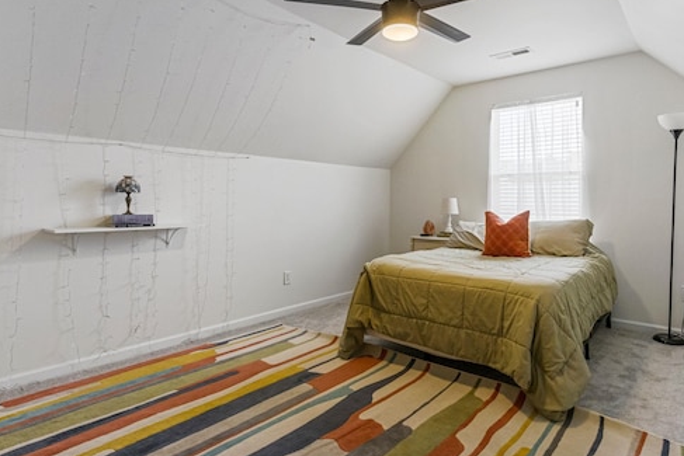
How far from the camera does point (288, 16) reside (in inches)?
112

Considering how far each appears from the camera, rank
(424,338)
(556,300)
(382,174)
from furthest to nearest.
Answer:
(382,174) > (424,338) > (556,300)

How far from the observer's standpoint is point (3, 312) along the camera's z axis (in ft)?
8.78

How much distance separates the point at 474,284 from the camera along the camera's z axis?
246cm

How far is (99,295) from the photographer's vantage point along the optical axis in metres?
3.05

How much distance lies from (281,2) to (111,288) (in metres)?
2.32

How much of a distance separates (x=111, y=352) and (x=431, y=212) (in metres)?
3.43

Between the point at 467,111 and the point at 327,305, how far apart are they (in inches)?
105

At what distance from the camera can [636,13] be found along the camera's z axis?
2469 millimetres

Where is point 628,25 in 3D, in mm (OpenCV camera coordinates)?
(2147, -1514, 2848)

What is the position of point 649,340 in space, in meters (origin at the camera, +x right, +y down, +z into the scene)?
(2.50, 0.91, 3.25)

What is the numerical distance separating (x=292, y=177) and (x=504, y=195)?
88.2 inches

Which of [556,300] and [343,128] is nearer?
[556,300]

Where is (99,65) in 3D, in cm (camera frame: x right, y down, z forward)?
(-144, -98, 253)

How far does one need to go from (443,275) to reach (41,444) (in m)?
2.20

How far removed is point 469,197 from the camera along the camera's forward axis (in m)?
4.56

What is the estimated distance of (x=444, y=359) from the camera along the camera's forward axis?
9.62 ft

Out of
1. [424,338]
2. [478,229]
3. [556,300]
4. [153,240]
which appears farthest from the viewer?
[478,229]

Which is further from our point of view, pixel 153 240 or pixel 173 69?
pixel 153 240

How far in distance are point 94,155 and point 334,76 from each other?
1.93m

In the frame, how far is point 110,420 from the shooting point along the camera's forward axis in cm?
228

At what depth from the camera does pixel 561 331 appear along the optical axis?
7.04ft

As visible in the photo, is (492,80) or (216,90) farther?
(492,80)
